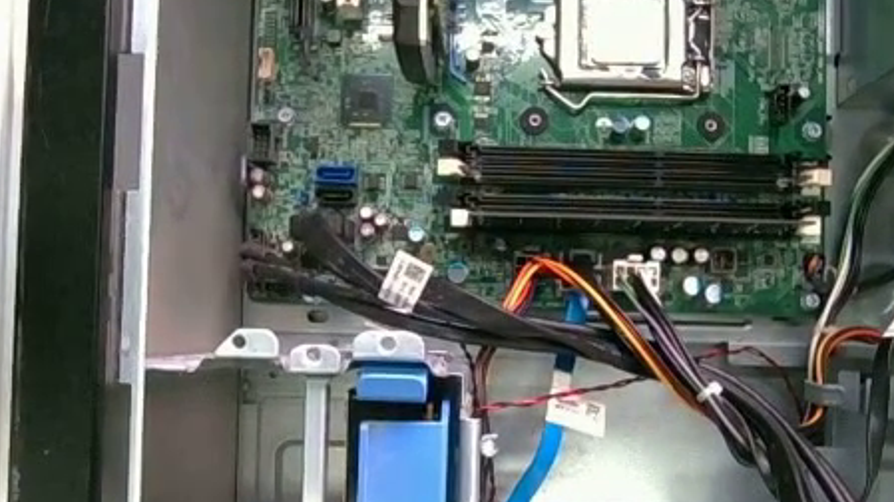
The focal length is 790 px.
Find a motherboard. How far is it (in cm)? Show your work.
Position in the image: (542, 40)
Opposite edges: (253, 72), (825, 72)
Apparent size = 825 - 253 = 572 px
Real size ~ 24.2 cm
Distance = focal length * real size / apparent size = 790 * 24.2 / 572 = 33.4 cm
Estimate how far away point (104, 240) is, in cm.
17.6
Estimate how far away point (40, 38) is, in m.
0.175
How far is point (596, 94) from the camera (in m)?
0.333
